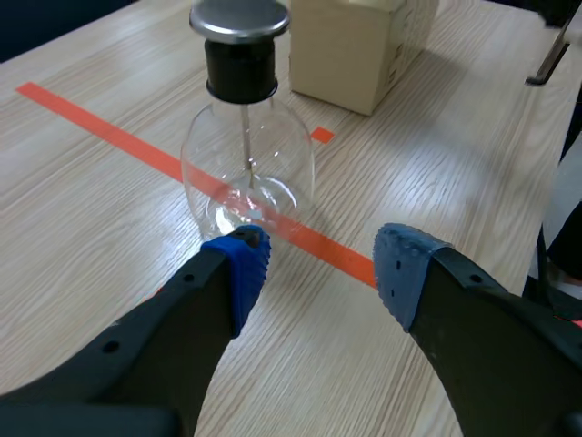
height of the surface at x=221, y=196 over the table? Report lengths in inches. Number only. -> 2.2
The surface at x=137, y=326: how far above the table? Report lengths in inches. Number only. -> 6.0
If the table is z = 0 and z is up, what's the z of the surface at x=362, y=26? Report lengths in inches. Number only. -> 3.3
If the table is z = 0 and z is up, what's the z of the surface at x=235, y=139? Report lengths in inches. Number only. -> 3.6
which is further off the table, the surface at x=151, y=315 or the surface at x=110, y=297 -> surface at x=151, y=315
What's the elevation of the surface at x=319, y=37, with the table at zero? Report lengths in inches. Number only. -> 2.5
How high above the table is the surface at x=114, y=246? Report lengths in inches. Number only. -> 0.0
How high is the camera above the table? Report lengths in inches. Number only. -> 9.0
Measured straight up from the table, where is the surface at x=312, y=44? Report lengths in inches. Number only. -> 2.2
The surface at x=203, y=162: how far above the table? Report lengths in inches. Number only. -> 3.1
